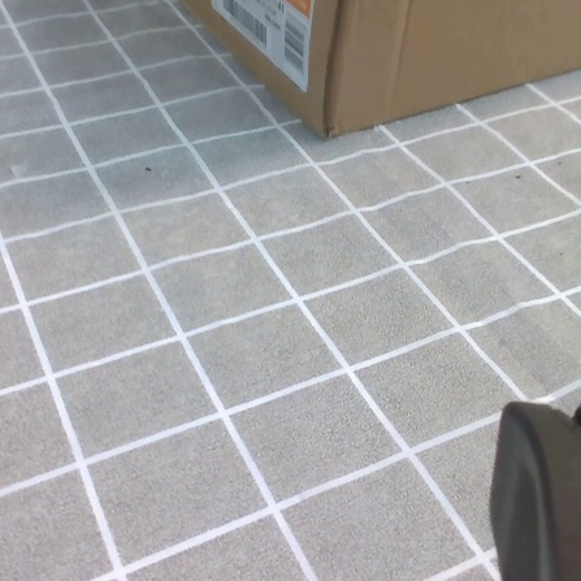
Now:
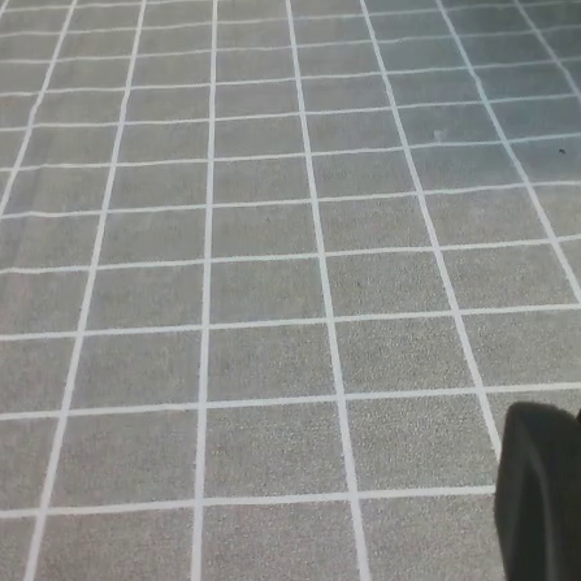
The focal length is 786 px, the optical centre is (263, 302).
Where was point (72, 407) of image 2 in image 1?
out of view
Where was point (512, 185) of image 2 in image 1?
[100, 215]
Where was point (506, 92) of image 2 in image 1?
[87, 112]
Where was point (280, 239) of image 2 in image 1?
out of view
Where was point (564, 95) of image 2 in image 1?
[146, 107]
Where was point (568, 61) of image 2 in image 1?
[146, 70]
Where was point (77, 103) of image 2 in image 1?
out of view
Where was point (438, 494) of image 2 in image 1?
out of view
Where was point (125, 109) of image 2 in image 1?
out of view
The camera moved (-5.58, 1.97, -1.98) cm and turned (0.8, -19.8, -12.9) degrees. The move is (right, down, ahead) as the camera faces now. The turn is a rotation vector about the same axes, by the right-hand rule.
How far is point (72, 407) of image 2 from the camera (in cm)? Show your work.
In image 1: out of view, so can't triangulate
Depth: about 27.9 cm
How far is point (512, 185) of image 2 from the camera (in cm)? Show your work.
In image 1: (100, 215)
Lens distortion: small
With the camera's turn undone = (100, 215) rotated by (-0.8, 19.8, 12.9) degrees = (395, 223)
Parallax in x = 395 - 512 = -117 px
Pixels from centre = 395 - 263 = 132 px
Depth = (focal length * move right - pixels from centre * move ahead) / parallax = (786 * (-5.58) - 132 * (-1.98)) / (-117) = (-4385.88 - (-261.36)) / (-117) = -4124.52 / (-117) = 35.3 cm
